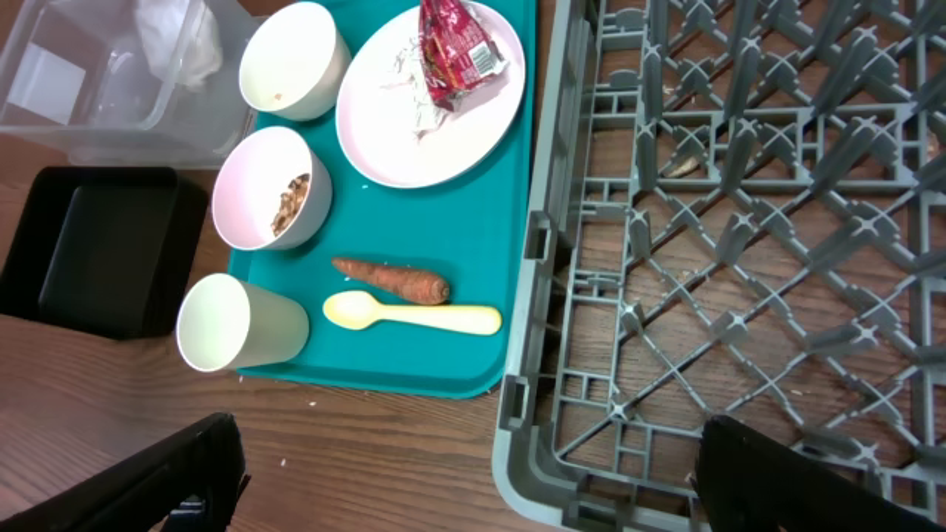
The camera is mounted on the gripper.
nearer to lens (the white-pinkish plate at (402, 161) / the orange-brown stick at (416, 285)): the orange-brown stick
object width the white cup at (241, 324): 7 centimeters
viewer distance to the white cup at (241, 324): 37 centimeters
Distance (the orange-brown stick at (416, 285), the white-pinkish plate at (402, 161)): 13 centimeters
